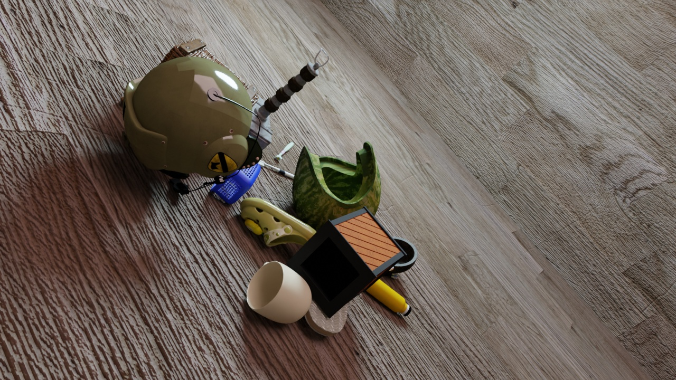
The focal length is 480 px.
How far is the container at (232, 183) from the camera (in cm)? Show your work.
Edge pixels: (216, 195), (260, 165)
Physical span ≈ 11.9 cm
Apparent span = √((260 - 216)² + (195 - 165)²) = 53 px
Depth = focal length × physical span / apparent span = 480 × 11.9 / 53 = 107.8 cm
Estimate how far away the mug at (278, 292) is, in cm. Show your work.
Edge pixels: (252, 277), (307, 311)
Physical span ≈ 12.3 cm
Apparent span = √((307 - 252)² + (311 - 277)²) = 65 px
Depth = focal length × physical span / apparent span = 480 × 12.3 / 65 = 90.8 cm
